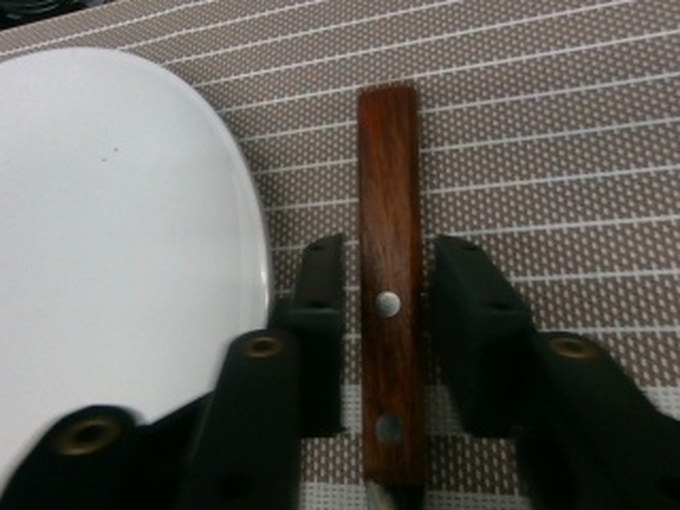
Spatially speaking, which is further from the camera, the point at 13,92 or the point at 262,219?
the point at 13,92

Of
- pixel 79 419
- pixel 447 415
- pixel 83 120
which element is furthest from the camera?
pixel 83 120

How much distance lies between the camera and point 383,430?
0.281 ft

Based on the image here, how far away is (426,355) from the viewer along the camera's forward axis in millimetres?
95

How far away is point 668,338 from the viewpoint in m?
0.098

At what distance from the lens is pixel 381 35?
5.68 inches

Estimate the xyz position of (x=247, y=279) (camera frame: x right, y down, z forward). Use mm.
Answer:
(-23, 6, 118)

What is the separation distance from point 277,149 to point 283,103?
0.017 m

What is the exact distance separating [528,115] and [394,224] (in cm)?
5.6

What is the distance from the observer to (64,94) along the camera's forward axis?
164mm

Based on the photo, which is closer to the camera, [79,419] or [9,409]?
[79,419]

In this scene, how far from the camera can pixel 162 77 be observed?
144 mm

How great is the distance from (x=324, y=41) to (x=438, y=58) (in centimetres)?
3.9

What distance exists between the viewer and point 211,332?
0.408 ft

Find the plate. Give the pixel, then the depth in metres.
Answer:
(54, 266), 0.152 metres

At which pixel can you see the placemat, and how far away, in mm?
(585, 139), 116 mm

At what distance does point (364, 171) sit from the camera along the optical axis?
0.335ft

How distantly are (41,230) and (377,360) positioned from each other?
5.23 inches

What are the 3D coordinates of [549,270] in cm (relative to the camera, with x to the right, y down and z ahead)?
(5.0, 0.4, 10.9)
